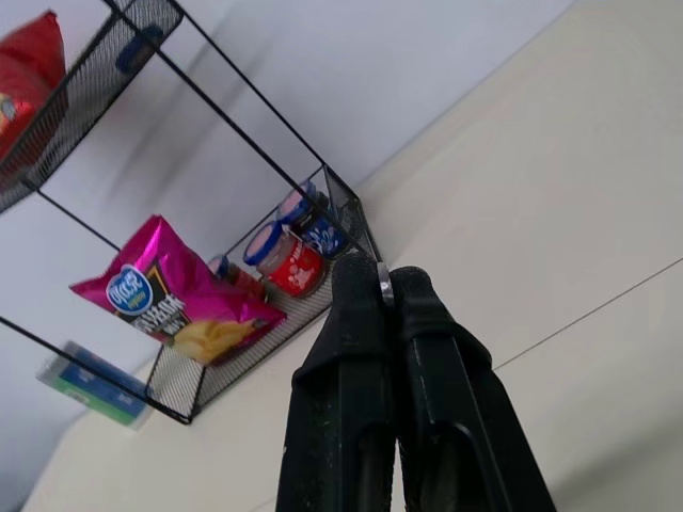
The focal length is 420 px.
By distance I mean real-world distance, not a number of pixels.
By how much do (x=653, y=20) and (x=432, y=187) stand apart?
9.78 inches

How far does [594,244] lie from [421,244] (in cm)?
16.6

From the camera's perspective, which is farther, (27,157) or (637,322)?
(27,157)

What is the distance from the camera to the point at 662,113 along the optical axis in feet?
1.008

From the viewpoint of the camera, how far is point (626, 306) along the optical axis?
23.1cm

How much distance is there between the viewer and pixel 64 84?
32.9cm

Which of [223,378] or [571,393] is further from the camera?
[223,378]

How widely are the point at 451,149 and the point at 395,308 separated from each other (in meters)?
0.449

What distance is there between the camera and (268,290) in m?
0.590

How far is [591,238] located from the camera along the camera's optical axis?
0.278 metres

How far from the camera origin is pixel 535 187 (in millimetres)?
352

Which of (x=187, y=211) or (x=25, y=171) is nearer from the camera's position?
(x=25, y=171)

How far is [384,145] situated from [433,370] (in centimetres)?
57.4

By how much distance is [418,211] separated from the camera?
0.459m

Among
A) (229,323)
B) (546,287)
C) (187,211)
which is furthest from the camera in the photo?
(187,211)

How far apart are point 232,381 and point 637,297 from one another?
0.410 m

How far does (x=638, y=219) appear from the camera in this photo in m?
0.262

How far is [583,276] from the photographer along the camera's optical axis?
26.2 centimetres

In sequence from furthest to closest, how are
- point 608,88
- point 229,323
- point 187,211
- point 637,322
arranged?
point 187,211
point 229,323
point 608,88
point 637,322

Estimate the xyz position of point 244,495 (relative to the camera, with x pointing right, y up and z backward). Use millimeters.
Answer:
(-79, -201, -352)

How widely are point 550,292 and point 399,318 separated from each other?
23.0 cm

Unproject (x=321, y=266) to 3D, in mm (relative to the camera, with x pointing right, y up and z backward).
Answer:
(-21, -11, -507)

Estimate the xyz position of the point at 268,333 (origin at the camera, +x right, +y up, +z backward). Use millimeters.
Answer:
(-86, -93, -513)
